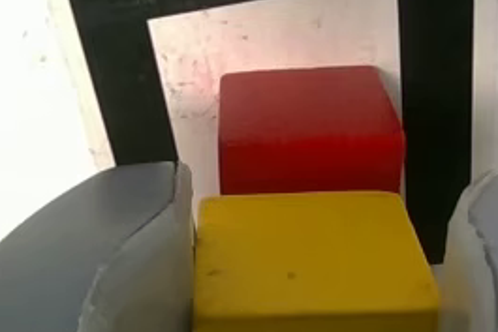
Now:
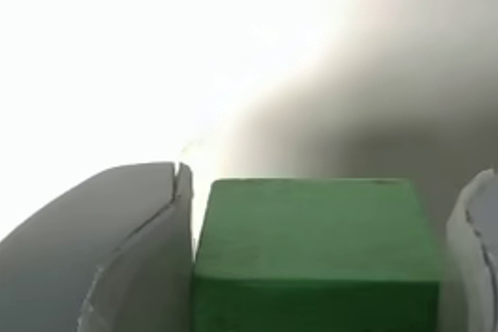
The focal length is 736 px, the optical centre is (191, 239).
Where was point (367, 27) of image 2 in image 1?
out of view
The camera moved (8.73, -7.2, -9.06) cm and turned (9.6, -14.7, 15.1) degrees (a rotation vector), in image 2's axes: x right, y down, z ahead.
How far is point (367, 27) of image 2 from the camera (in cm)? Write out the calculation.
Match in image 1: out of view, so can't triangulate
Estimated depth: about 21.0 cm
